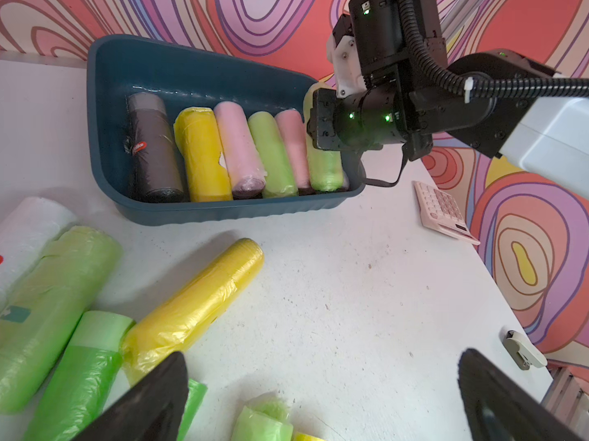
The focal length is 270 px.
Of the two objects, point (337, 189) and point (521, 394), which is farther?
point (337, 189)

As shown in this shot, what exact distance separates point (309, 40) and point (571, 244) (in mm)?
638

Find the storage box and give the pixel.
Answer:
(232, 213)

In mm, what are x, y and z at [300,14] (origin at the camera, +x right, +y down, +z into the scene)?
(12, -353, 494)

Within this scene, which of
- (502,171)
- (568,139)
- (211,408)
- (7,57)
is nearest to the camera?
(568,139)

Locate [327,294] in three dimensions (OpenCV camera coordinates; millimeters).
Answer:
(50, 99, 395)

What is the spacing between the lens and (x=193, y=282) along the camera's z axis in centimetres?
29.5

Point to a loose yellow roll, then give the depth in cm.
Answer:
(197,307), 28.0 cm

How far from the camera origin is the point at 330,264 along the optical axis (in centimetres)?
42.0

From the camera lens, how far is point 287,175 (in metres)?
0.395

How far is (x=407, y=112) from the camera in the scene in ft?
0.789

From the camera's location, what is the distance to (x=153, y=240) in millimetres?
340

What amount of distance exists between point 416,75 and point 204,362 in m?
0.332

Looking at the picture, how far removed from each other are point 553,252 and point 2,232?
818 mm

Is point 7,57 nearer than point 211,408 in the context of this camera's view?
No

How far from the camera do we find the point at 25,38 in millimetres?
394

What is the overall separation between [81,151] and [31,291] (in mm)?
180

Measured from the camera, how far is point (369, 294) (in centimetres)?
42.3

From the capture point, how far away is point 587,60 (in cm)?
42.3
